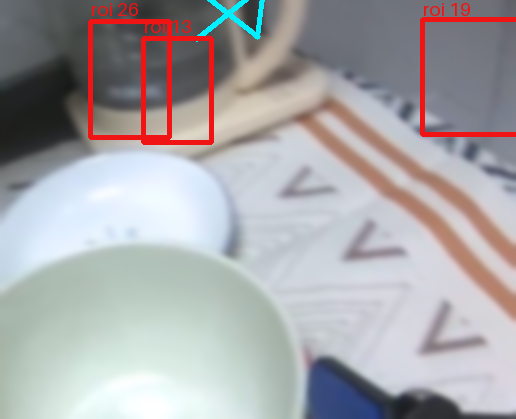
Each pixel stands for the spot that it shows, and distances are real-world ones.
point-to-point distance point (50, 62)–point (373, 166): 34.8 cm.
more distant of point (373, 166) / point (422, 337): Point (373, 166).
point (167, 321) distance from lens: 26.0 cm.
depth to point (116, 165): 42.6 cm.
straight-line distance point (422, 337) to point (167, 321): 16.0 cm.
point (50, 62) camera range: 54.9 cm.
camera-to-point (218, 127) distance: 46.2 cm.
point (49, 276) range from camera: 24.5 cm.
